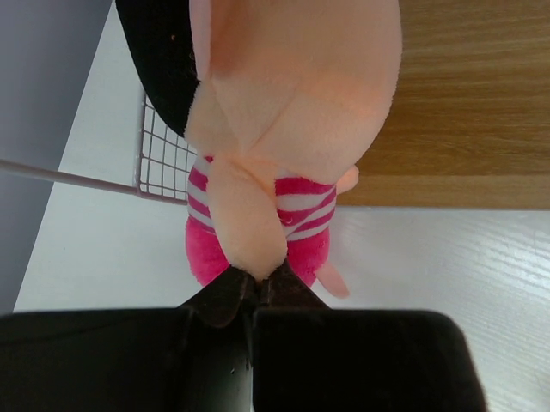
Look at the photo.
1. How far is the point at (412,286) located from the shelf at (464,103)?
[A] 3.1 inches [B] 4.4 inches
B
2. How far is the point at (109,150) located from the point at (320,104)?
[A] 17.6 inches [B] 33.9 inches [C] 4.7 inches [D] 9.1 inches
D
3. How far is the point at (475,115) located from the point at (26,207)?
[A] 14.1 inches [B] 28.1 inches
A
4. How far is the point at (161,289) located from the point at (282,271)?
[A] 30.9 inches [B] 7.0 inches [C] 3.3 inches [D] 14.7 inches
B
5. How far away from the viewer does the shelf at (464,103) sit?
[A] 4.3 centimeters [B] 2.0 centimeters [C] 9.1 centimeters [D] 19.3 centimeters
D
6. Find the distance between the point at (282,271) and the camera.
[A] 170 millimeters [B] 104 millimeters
B
